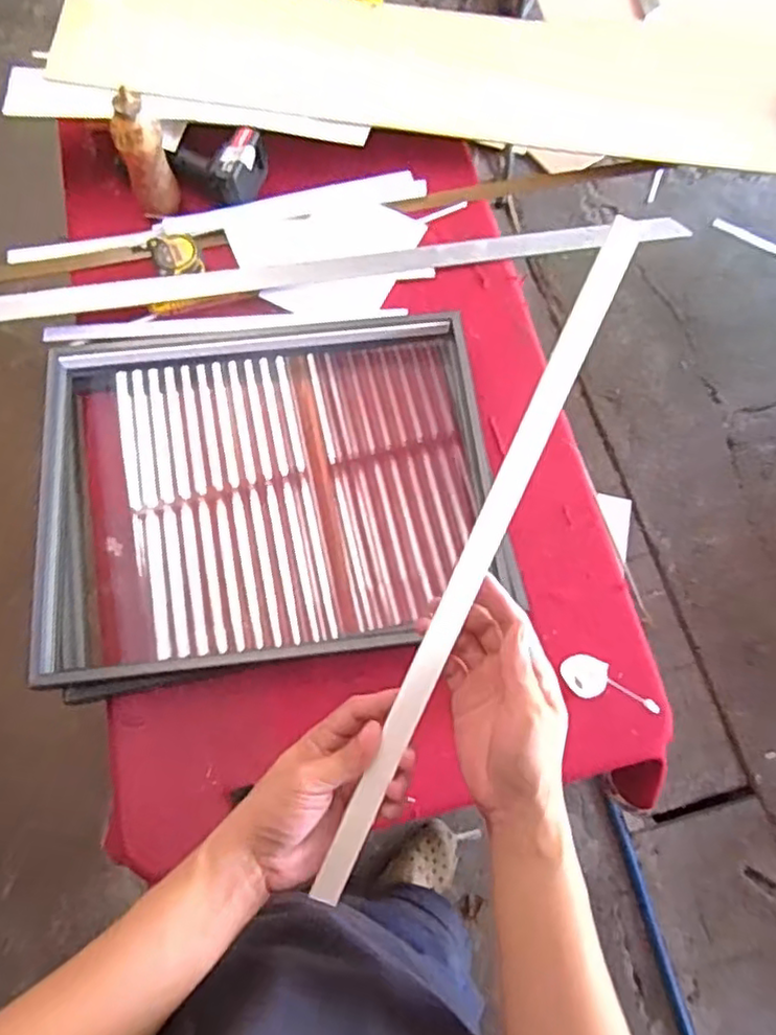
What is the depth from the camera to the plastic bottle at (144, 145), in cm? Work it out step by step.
Edge pixels: (121, 87), (164, 217)
Actual size across the line of sight ≈ 18.0 cm
Apparent size = √((164 - 121)² + (217 - 87)²) = 137 px
Focal length ≈ 670 px
Depth = focal length × actual size / apparent size = 670 × 18.0 / 137 = 88.0 cm
